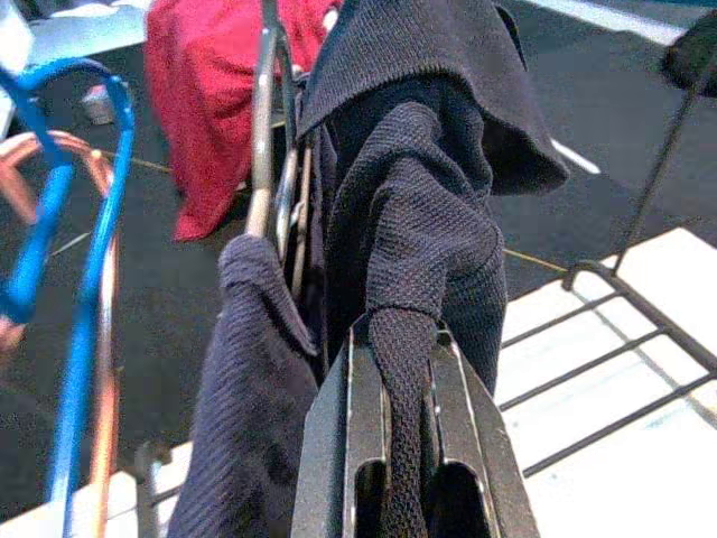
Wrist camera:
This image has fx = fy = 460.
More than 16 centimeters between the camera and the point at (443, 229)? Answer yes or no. No
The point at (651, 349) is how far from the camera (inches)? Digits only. 34.9
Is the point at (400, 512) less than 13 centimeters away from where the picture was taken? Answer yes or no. Yes
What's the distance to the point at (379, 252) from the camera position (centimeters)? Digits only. 8.9
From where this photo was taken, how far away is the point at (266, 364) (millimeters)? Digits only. 95
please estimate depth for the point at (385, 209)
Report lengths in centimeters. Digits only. 9.3
